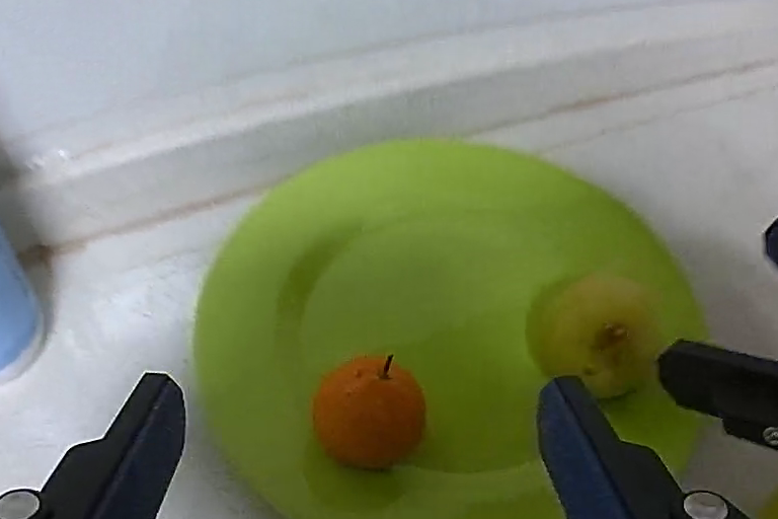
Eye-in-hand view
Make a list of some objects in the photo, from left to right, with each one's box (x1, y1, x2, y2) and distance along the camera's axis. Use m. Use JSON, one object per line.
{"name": "orange fruit", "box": [312, 355, 425, 469], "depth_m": 0.202}
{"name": "small yellow fruit", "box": [528, 273, 664, 398], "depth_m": 0.211}

